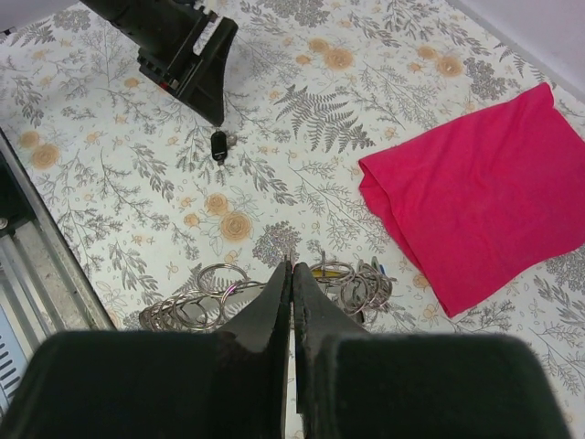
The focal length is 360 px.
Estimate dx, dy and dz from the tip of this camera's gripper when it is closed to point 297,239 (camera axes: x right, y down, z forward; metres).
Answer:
(0.003, 0.001, 0.300)

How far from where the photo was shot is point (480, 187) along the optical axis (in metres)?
0.456

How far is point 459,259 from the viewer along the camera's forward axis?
42.4 cm

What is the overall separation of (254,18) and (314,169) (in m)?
0.300

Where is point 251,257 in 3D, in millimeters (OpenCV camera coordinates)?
(-54, 42, 441)

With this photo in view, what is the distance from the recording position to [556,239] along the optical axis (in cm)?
43.4

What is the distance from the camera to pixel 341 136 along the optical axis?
1.655 ft

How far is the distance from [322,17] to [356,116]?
20.4cm

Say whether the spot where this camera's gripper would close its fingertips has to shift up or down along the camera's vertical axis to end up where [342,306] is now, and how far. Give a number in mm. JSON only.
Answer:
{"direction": "down", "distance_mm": 78}

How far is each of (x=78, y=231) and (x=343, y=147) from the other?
36.5cm

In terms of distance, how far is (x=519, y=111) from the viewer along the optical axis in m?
0.497

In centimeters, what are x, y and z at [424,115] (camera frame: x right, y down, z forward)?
(18.7, -15.7, 51.8)

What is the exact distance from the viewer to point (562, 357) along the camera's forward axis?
0.400m

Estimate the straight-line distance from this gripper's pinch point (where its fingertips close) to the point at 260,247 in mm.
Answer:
300

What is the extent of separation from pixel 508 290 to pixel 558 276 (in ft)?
0.220

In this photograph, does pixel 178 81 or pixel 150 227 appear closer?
pixel 178 81

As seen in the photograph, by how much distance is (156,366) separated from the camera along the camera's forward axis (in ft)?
0.106

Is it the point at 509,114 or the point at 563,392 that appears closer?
the point at 563,392

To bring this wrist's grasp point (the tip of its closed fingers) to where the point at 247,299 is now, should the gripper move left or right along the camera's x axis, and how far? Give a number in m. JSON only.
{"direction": "left", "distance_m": 0.057}

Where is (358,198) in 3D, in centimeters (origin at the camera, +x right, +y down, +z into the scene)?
(8.3, -3.2, 47.0)

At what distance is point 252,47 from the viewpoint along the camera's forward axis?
0.565 meters

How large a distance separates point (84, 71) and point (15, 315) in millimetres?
367

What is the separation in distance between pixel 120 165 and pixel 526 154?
550mm

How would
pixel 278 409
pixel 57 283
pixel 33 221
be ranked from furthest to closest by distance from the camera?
1. pixel 33 221
2. pixel 57 283
3. pixel 278 409

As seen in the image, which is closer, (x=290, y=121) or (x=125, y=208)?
(x=125, y=208)

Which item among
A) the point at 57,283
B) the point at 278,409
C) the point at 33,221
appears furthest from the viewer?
the point at 33,221

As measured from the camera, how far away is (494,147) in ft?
1.574
